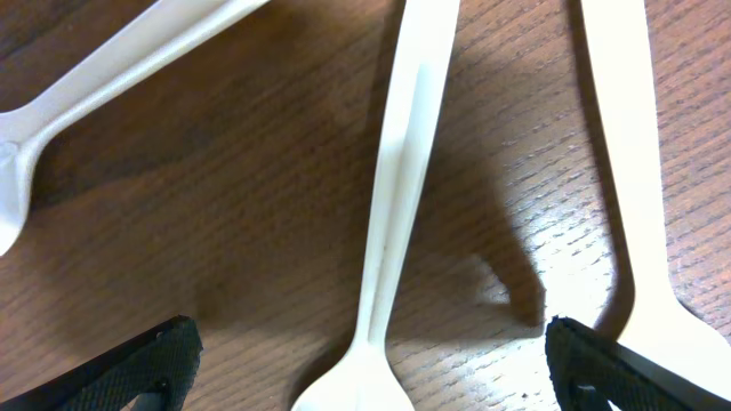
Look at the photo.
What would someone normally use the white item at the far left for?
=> Eating or scooping food.
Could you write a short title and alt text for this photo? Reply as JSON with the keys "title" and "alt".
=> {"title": "White Utensils on Dark Wood", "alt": "Three white utensils lie spread out on a dark brown wood-grain surface, with two black gripper tips at the bottom corners."}
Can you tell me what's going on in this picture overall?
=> Three white utensils are spread out on a dark brown surface with a wood grain, and each is cut off by the edge of the photo. Two black gripper tips reach in from the bottom corners, on either side of the middle utensil. Light reflects brightly off the surface on the right.
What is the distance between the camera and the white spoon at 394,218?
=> roughly 9.1cm
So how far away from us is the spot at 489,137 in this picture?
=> roughly 8.7cm
